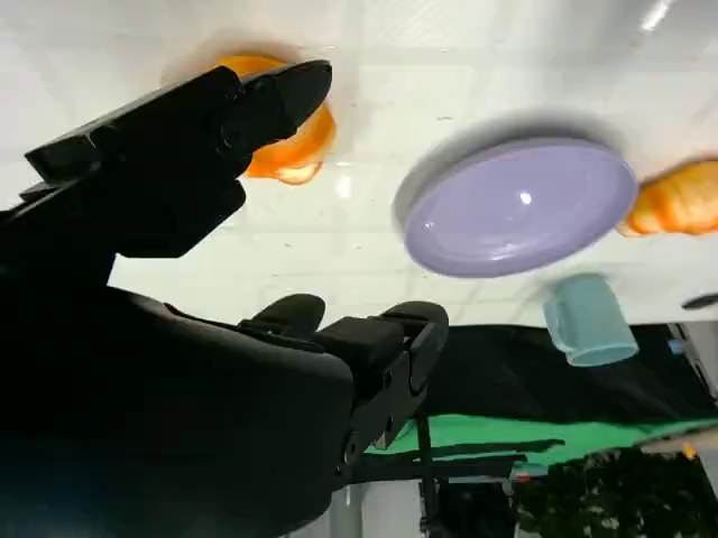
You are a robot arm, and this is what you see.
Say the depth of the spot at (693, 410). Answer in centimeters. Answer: 105.7 cm
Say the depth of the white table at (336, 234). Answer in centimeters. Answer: 42.2 cm
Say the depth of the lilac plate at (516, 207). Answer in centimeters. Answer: 40.6 cm
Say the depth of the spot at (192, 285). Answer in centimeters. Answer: 48.4 cm
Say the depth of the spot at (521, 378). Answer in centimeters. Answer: 96.8 cm
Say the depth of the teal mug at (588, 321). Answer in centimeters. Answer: 52.1 cm
